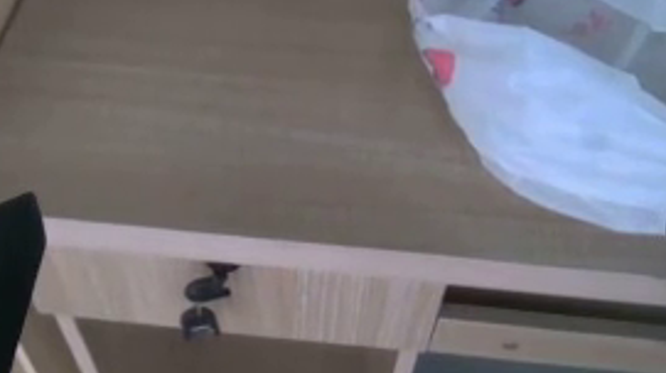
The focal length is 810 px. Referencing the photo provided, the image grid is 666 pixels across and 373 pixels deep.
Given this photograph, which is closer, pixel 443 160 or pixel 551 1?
pixel 443 160

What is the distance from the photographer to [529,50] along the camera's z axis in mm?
457

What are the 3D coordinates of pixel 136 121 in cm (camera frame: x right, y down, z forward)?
(-12.6, -4.1, 52.7)

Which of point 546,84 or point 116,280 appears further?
point 116,280

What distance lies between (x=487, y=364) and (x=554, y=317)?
0.664 m

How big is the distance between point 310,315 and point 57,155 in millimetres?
198

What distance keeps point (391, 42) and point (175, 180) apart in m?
0.190

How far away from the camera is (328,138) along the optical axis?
53.0 cm

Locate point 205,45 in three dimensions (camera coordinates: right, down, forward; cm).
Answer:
(-8.9, -9.7, 57.6)

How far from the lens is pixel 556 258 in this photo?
48.4 centimetres

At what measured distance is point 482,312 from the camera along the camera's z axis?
0.564m

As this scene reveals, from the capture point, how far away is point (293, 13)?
1.978ft

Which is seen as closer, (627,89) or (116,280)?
(627,89)

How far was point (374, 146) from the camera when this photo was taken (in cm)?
52.9

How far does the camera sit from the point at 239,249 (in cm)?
48.3

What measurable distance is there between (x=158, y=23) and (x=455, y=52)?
0.221m

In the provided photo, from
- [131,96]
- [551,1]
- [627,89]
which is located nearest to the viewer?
[627,89]

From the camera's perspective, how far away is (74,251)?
20.36 inches

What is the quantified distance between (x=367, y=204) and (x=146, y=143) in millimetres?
145

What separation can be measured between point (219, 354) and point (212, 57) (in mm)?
561

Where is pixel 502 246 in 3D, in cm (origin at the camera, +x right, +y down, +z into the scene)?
(9.9, 3.7, 48.6)

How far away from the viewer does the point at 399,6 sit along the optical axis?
615 millimetres

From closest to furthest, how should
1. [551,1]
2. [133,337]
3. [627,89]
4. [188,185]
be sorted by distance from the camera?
[627,89] < [188,185] < [551,1] < [133,337]
